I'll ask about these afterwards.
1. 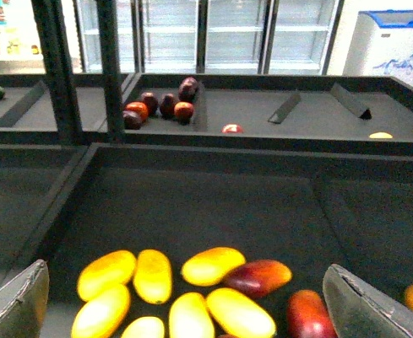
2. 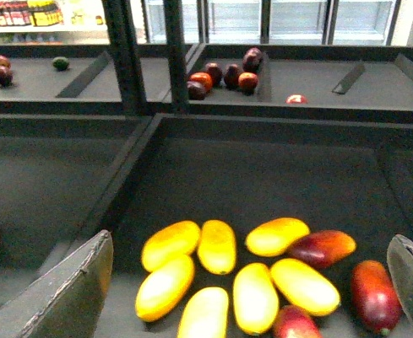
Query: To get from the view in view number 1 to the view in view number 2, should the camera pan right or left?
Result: left
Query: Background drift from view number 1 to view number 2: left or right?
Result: right
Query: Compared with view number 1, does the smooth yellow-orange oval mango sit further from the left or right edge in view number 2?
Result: left
